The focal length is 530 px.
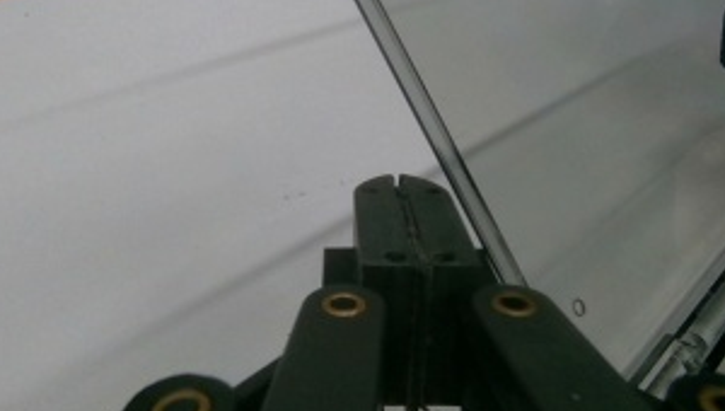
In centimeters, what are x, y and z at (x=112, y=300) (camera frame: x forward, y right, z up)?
(14.1, -6.8, -2.6)

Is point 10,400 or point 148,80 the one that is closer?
point 10,400

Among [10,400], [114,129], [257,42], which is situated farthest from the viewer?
[257,42]

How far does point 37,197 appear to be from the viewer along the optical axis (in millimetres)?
160

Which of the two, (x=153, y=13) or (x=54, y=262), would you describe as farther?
(x=153, y=13)

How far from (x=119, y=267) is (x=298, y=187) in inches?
2.46

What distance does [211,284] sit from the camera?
14.9 cm

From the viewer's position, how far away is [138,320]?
5.45 inches

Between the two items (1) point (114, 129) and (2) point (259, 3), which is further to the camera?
(2) point (259, 3)

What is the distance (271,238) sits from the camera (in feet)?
0.54

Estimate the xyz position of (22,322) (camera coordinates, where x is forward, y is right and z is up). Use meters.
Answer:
(0.133, -0.088, -0.030)

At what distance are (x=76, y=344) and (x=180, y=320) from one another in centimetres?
2.6

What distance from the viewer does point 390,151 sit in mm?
201

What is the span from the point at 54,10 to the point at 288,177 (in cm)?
14.9

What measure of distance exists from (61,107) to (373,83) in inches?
4.93

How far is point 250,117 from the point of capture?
0.666ft

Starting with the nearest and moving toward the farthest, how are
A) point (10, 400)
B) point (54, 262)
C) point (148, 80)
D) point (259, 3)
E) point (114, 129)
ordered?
point (10, 400) < point (54, 262) < point (114, 129) < point (148, 80) < point (259, 3)

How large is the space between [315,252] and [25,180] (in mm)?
97

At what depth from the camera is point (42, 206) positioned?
158 mm

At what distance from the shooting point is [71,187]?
0.17 m

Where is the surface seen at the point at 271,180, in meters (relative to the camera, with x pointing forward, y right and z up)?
(0.182, -0.032, 0.009)

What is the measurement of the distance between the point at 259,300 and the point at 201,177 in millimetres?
53

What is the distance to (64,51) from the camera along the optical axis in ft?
0.70
